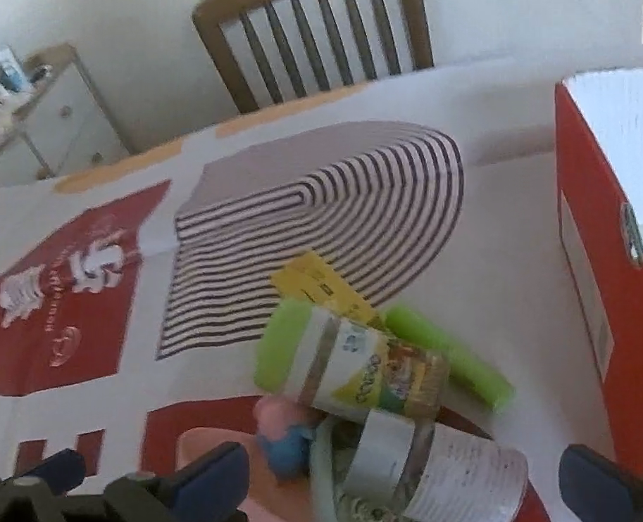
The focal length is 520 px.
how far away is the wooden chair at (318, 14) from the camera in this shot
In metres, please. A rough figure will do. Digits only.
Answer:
1.03
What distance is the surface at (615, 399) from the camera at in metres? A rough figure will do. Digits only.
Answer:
0.20
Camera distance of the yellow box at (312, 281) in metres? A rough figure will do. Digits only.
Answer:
0.29
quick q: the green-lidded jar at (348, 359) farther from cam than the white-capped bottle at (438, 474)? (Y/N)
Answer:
Y
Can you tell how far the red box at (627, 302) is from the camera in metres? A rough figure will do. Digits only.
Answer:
0.17
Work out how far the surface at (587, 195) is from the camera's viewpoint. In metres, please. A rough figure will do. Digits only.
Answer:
0.21
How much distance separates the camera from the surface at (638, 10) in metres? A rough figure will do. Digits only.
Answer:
0.97
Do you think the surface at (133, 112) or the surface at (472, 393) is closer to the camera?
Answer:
surface at (472, 393)
